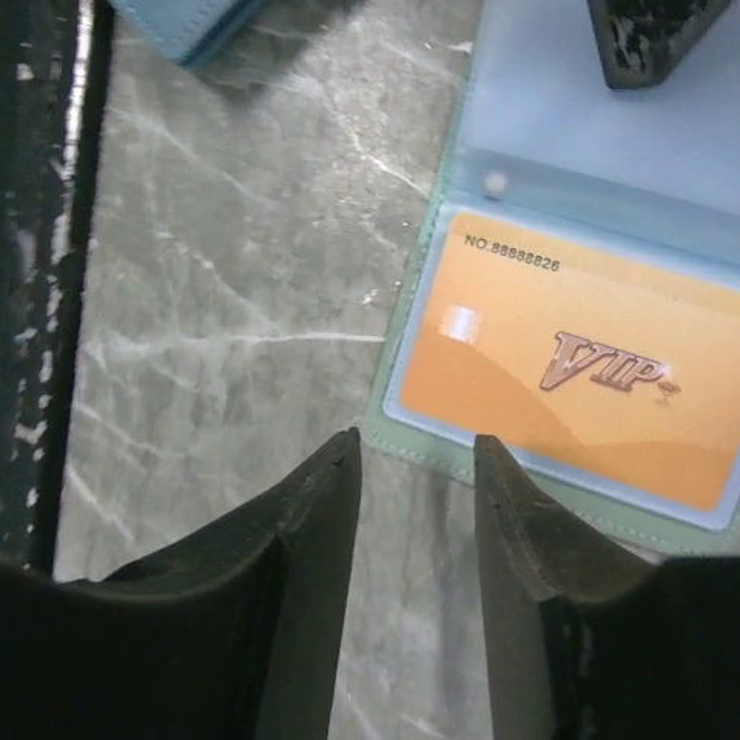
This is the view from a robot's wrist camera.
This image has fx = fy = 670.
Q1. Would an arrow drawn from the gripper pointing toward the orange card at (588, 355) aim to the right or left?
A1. Right.

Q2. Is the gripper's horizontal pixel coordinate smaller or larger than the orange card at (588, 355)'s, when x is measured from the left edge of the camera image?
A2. Smaller.

